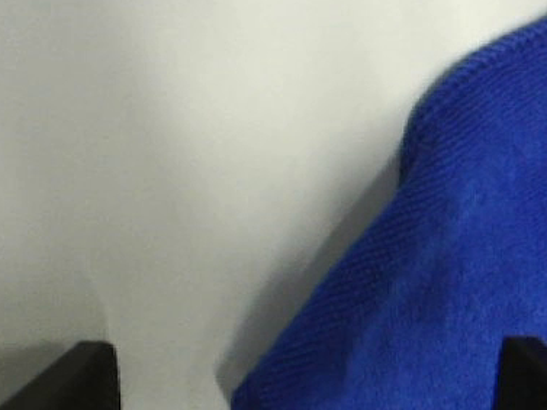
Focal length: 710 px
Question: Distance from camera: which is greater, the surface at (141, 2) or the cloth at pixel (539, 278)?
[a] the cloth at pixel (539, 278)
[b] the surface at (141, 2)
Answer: a

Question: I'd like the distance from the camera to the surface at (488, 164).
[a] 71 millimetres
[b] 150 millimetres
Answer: b

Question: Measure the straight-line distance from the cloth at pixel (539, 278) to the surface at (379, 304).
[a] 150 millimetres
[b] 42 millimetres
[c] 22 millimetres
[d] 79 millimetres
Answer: b

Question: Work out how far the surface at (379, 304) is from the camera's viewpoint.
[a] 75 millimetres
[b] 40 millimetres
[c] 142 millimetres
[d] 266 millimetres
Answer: c

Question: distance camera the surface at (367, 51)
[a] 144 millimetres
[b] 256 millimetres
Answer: a

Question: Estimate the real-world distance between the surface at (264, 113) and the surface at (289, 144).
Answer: 8 millimetres

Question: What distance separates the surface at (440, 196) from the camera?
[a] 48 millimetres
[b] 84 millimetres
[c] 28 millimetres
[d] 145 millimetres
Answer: d

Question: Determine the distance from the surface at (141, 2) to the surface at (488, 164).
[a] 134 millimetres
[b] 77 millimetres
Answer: b

